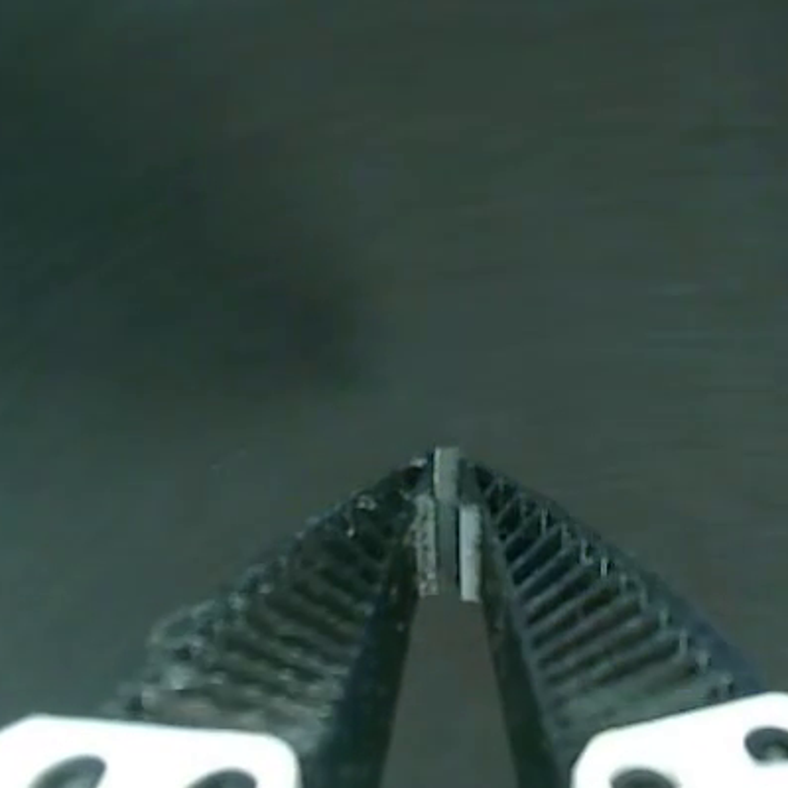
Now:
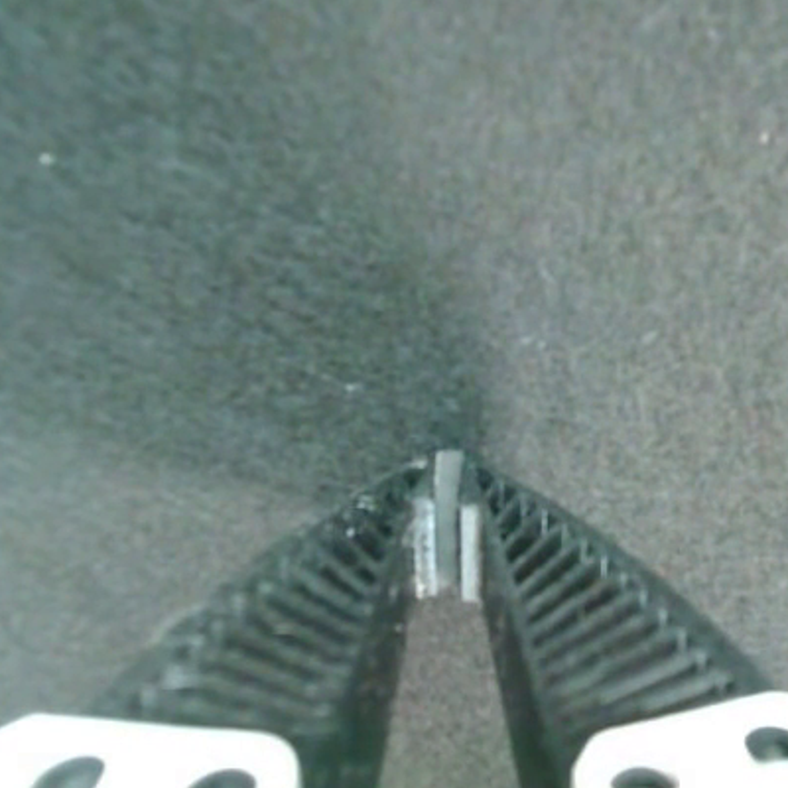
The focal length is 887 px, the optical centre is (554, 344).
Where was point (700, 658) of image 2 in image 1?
on the gripper
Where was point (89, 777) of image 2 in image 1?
on the gripper
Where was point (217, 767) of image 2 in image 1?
on the gripper
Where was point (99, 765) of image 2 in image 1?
on the gripper
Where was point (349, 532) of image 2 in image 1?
on the gripper
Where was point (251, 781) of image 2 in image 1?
on the gripper
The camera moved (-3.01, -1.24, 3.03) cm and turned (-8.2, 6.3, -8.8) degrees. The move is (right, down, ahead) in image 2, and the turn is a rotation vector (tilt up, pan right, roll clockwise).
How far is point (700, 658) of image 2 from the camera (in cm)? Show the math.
In image 1: it moves with the camera, so can't triangulate
Depth ≈ 8.8 cm
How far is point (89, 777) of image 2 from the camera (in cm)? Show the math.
In image 1: it moves with the camera, so can't triangulate
Depth ≈ 7.1 cm
